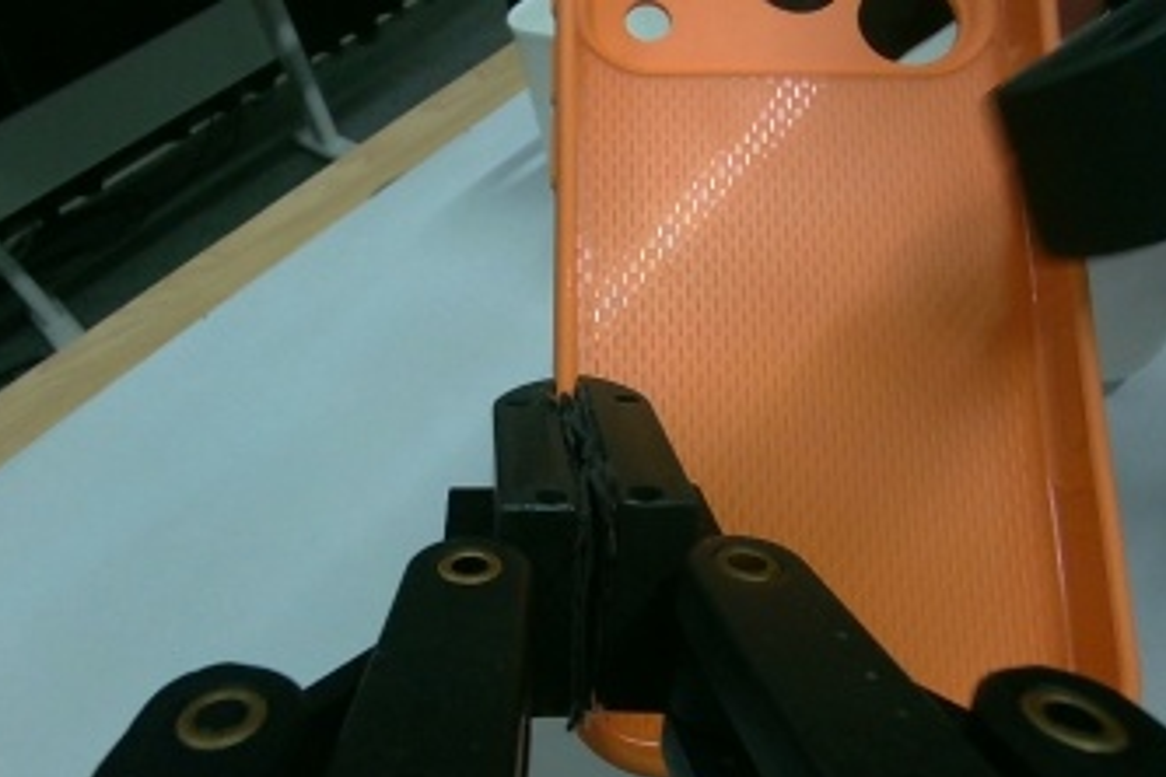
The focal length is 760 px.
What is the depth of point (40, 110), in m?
1.43
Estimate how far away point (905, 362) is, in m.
0.10
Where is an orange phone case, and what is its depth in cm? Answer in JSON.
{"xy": [810, 285], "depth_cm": 10.5}
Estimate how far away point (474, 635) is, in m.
0.06
